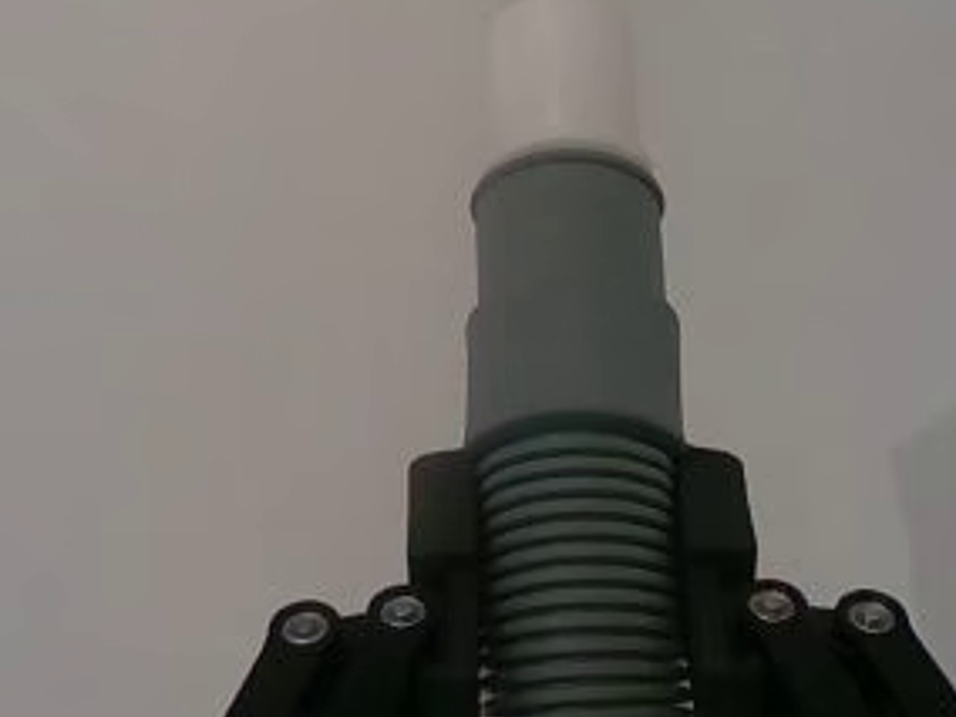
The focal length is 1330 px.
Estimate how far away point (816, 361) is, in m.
0.287
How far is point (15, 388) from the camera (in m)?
0.401
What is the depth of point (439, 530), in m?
0.151
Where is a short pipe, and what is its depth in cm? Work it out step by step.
Position in the image: (567, 291)
Edge pixels: (470, 388), (679, 381)
Span in pixels = sqrt((679 - 470)^2 + (388 - 381)^2) = 209 px
True span ≈ 2.5 cm
Distance = focal length * true span / span in pixels = 1330 * 2.5 / 209 = 15.9 cm
